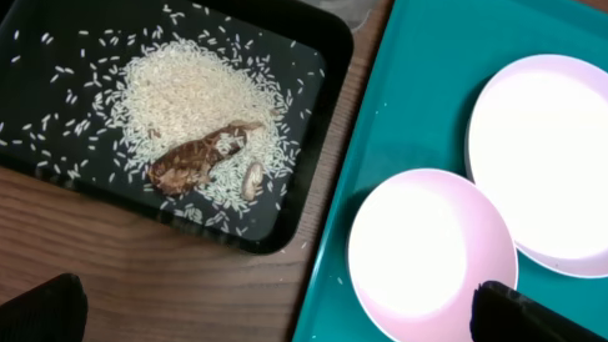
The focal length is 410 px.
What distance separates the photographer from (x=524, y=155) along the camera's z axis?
0.35 meters

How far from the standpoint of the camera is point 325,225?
0.30 meters

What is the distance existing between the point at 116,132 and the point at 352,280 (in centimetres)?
19.7

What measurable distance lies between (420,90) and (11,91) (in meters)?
0.32

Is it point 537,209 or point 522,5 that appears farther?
point 522,5

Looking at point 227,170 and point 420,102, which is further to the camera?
point 420,102

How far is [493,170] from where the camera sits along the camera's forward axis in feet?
1.13

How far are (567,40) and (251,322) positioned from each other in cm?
38.3

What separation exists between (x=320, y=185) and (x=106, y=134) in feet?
0.54

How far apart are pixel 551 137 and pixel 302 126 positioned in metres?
0.22

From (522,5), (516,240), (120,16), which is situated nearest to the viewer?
(120,16)

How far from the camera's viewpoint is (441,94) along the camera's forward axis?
1.160 feet

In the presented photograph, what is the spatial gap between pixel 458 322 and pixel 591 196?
17.5 cm

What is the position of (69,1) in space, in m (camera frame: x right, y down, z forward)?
(-0.183, -0.132, 0.299)

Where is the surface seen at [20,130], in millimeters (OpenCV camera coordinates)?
(-203, -29, 276)

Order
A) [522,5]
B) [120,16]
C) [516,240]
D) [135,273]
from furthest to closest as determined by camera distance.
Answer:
[522,5] > [516,240] > [120,16] > [135,273]

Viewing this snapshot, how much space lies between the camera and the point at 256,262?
0.30 meters

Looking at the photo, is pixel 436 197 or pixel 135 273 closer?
pixel 135 273

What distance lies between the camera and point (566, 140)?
0.36 m

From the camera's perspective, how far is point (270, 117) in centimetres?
31.5

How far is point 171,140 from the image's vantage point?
11.65 inches

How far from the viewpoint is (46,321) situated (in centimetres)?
7.9

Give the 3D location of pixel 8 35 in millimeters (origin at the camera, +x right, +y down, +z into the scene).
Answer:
(-222, -101, 285)
